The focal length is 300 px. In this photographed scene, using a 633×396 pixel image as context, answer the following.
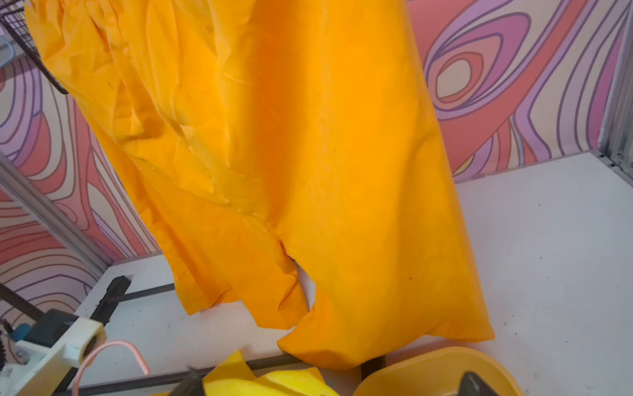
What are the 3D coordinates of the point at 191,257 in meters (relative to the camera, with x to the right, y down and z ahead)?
(-0.214, 0.097, 0.528)

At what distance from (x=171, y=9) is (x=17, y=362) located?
0.29 metres

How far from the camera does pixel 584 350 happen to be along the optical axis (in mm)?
307

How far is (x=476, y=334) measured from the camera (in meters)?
0.32

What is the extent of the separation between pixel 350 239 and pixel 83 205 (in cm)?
79.9

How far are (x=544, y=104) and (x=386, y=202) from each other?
49.9 cm

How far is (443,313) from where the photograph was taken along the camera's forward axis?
0.995 ft

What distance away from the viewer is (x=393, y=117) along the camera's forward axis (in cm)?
17.2

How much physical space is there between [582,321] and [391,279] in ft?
0.90

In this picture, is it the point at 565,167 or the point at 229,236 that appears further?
the point at 565,167

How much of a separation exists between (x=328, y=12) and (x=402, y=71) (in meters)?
0.05

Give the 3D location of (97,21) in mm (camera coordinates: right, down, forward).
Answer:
(-170, -128, 255)

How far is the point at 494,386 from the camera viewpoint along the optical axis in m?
0.28

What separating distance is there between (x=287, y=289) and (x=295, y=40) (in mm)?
375

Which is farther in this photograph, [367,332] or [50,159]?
[50,159]

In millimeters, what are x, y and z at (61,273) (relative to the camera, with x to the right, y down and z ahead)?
(-628, 176, 773)

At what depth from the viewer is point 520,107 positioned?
0.52 m

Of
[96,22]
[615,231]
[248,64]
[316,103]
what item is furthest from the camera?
[615,231]

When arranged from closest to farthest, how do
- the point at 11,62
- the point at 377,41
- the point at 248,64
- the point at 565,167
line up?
the point at 377,41, the point at 248,64, the point at 565,167, the point at 11,62

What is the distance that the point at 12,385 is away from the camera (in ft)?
0.77

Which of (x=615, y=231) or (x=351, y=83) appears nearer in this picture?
(x=351, y=83)

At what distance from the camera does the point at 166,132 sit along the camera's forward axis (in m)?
0.30

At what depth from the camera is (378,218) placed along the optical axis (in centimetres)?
21.0
